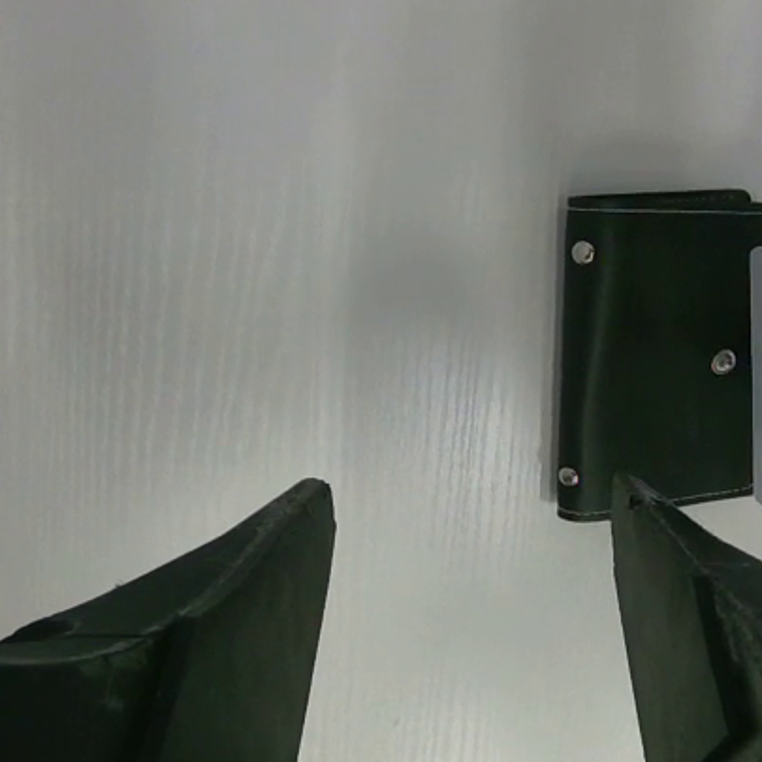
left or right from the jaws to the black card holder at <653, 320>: right
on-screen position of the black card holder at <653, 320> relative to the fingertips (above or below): above
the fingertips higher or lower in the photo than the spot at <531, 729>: higher
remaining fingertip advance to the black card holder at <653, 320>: 8.6 centimeters
